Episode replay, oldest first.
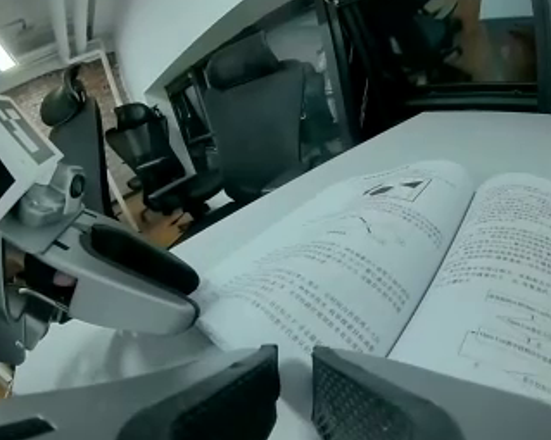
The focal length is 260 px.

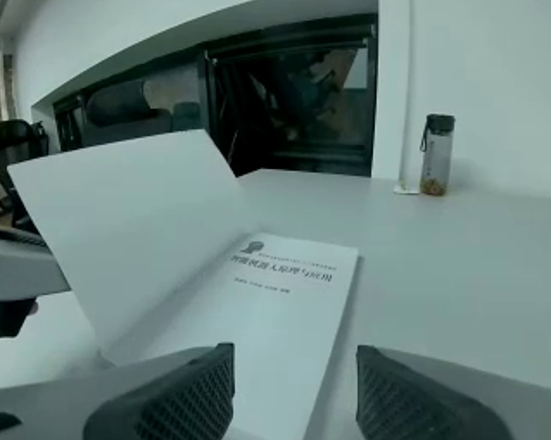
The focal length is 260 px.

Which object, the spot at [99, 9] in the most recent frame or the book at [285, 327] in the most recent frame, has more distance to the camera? The spot at [99, 9] in the most recent frame
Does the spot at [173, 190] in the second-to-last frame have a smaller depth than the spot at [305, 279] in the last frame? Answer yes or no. No
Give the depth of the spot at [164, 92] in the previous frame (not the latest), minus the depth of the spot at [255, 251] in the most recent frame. 2.408 m
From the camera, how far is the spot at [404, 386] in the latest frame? Around 0.072 m
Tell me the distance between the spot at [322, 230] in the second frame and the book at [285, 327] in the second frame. Around 0.228 m
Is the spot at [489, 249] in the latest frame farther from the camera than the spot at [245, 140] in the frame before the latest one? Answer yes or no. No
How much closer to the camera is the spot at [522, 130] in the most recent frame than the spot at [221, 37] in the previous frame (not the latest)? 0.999 m
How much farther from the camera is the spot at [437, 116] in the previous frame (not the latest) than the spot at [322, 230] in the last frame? 0.162 m
